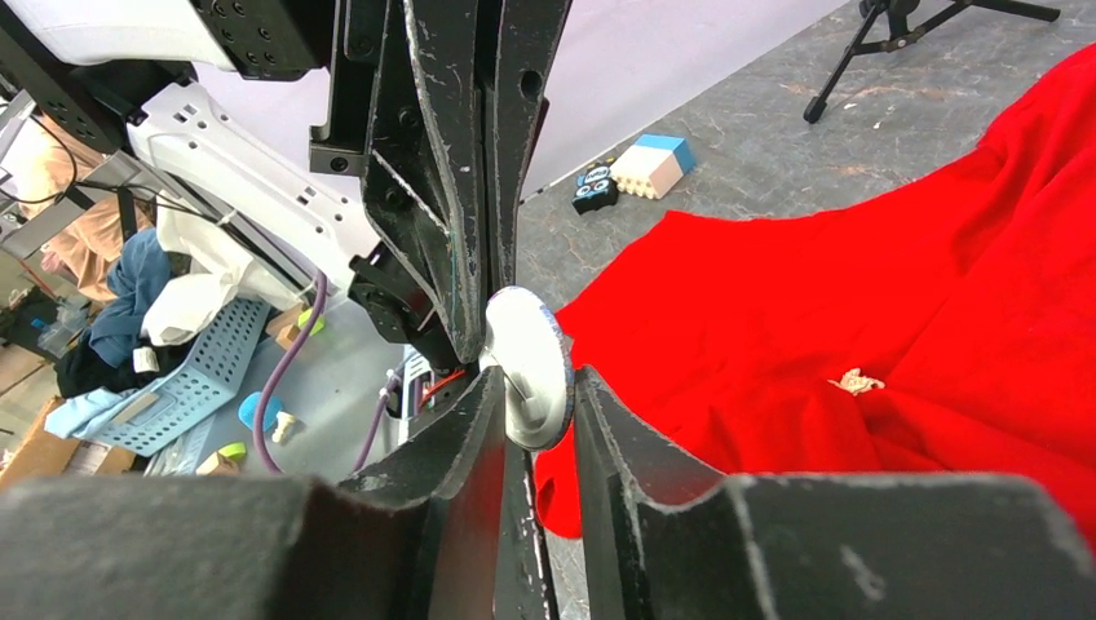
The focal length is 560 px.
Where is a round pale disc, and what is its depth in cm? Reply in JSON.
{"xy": [526, 348], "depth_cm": 14.1}
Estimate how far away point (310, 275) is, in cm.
82.9
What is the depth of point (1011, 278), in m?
0.30
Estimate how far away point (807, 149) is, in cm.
50.2
